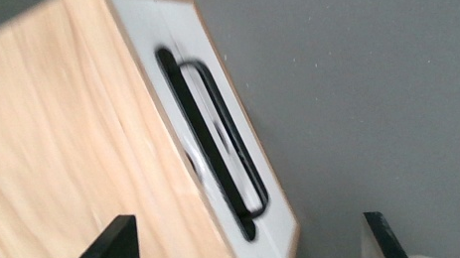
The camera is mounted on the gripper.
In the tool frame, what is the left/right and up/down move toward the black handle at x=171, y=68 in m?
left 0.086m, then up 0.068m

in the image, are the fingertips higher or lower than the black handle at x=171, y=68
lower

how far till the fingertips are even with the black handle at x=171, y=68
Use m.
0.197m

